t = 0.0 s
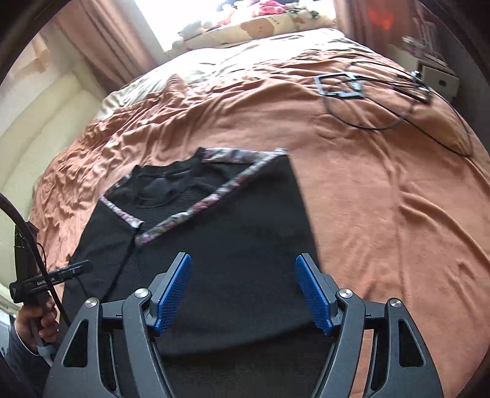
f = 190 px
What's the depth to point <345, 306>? Depth: 6.6 cm.
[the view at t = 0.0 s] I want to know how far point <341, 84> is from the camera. Roughly 29.2 cm.
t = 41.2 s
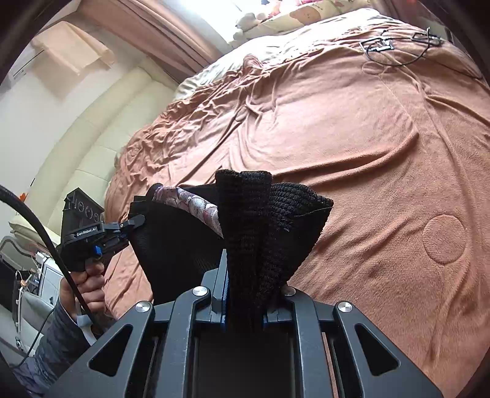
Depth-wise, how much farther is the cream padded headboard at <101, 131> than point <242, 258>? 90.3 cm more distance.
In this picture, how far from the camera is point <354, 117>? Maybe 21.7 cm.
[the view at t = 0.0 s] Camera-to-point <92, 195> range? Somewhere near 49.9 cm.
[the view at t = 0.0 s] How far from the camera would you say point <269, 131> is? I'd say 30.8 cm.
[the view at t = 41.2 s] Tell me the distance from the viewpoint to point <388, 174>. Roughly 15.1 cm.
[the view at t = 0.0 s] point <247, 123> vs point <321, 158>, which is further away Farther: point <247, 123>
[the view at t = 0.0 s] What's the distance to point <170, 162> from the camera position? 37.0 cm from the camera.
